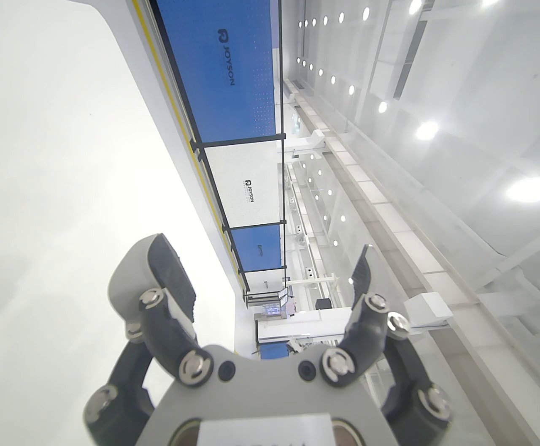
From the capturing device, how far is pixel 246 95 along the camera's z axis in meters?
1.897

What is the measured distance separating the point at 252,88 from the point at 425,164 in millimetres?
3184

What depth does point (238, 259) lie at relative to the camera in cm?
325.7

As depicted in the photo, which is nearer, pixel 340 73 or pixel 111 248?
pixel 111 248

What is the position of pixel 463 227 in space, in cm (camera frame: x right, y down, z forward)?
(288.8, -13.0, 274.9)

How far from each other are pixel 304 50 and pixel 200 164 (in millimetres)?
7690

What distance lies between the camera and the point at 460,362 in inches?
95.40

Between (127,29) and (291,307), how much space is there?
14.775 feet

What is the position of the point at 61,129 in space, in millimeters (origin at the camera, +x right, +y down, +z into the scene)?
(-225, -118, 204)

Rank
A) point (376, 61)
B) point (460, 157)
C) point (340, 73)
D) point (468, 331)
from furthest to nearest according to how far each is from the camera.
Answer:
point (340, 73)
point (376, 61)
point (460, 157)
point (468, 331)

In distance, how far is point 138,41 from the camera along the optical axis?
1340mm

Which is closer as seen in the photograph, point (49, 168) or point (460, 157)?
point (49, 168)

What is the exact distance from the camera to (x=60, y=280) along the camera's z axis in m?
0.191

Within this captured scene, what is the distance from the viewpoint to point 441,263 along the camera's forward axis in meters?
2.969

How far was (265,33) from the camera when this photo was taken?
1.589 m

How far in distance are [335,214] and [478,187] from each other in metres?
3.087

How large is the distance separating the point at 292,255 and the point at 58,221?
575.5 cm

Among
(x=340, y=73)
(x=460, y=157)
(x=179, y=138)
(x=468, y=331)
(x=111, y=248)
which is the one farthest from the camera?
(x=340, y=73)

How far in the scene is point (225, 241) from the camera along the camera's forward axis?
117.27 inches

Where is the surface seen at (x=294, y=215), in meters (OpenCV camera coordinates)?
(0.965, -0.670, 6.478)

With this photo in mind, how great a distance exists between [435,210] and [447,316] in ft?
5.708

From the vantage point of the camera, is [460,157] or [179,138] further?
[460,157]

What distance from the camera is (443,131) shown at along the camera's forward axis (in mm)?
2891
